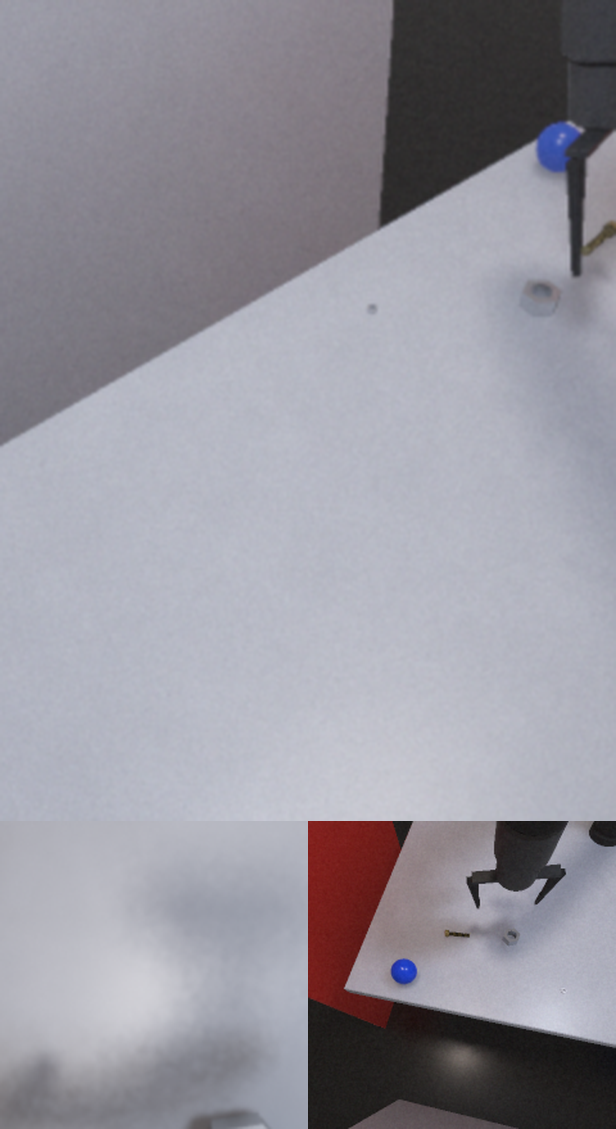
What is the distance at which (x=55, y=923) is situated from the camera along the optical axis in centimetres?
22.4

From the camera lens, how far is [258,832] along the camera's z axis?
8.59 inches

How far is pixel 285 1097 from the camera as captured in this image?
0.722ft

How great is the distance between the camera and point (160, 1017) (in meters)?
0.22

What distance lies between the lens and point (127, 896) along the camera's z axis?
0.22m

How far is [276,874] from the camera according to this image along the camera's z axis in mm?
218
